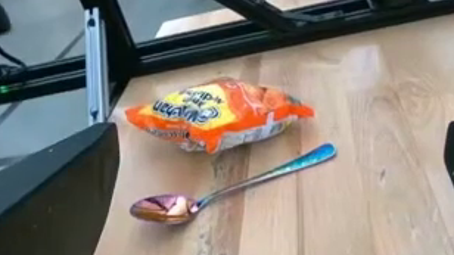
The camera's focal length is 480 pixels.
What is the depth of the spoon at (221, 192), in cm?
38.8
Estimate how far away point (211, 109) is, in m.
0.41
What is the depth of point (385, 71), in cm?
49.1
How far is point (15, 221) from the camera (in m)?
0.07
